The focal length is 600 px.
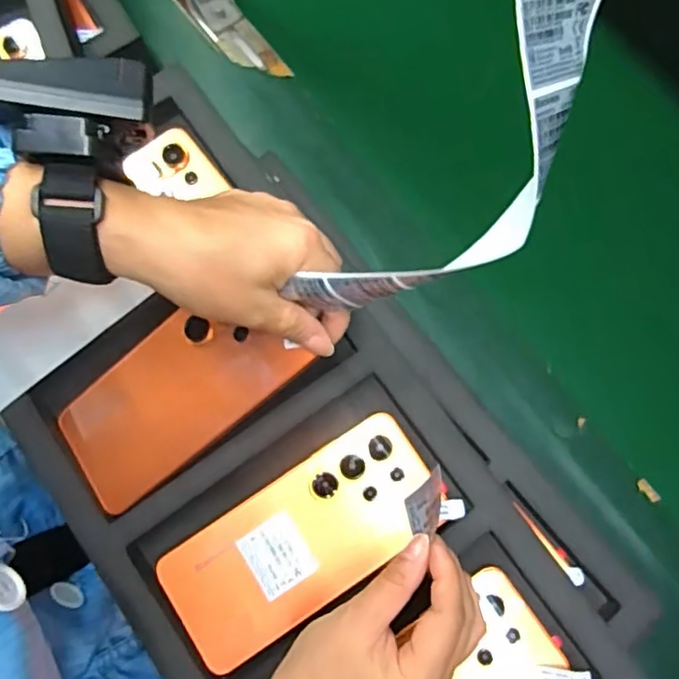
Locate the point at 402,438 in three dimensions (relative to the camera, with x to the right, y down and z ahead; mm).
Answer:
(40, 63, 376)

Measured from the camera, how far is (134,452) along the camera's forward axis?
1.193ft

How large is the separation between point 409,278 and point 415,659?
17.6cm

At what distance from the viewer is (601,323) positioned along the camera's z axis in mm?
529

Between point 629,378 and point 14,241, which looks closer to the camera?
point 14,241

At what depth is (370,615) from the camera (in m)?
0.294

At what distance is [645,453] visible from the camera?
0.507 m

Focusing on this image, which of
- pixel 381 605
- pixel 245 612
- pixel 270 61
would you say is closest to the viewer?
pixel 381 605

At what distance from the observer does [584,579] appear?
1.234ft

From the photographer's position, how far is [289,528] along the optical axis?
0.362 m

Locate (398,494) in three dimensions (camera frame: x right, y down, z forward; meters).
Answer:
(0.037, 0.095, 0.365)

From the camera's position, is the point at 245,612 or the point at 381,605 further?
the point at 245,612

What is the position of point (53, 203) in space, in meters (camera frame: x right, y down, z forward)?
(-0.116, -0.055, 0.251)

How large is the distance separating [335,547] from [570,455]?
252 millimetres

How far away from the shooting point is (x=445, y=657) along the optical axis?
27.6 centimetres

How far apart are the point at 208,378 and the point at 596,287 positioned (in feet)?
1.175

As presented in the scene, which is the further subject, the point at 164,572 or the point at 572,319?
the point at 572,319

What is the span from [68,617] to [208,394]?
145 mm

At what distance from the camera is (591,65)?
49.7cm

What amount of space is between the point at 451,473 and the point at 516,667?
0.520ft

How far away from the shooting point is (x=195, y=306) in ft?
0.926

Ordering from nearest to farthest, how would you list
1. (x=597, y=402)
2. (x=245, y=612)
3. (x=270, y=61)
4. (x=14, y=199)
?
(x=14, y=199) → (x=245, y=612) → (x=597, y=402) → (x=270, y=61)

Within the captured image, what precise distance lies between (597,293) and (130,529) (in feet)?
1.381
